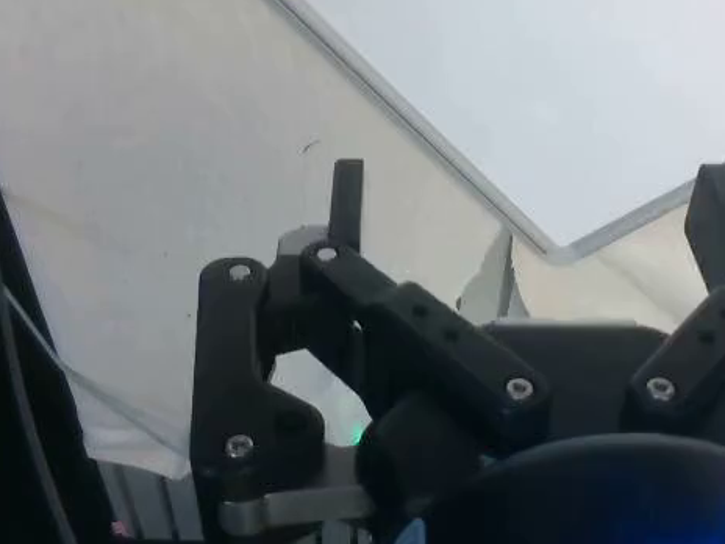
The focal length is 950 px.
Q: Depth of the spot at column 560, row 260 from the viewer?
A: 70.7 centimetres
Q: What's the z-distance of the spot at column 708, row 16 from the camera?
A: 55.9 centimetres
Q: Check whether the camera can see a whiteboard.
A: Yes
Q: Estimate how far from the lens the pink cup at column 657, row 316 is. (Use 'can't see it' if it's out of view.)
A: can't see it
